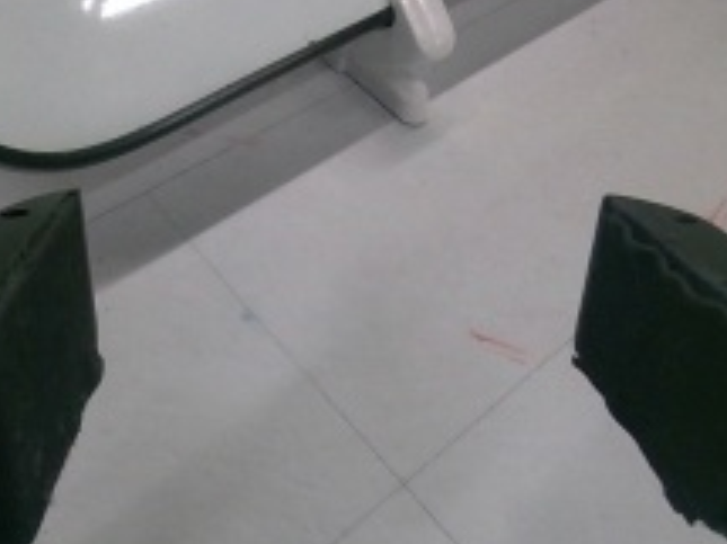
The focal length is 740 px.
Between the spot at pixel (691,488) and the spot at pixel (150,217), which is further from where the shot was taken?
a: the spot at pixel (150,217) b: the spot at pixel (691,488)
a
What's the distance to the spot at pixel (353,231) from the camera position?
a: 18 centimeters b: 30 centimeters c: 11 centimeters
a
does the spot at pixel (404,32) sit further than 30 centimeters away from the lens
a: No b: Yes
a
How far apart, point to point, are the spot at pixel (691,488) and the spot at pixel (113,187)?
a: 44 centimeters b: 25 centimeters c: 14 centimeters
c
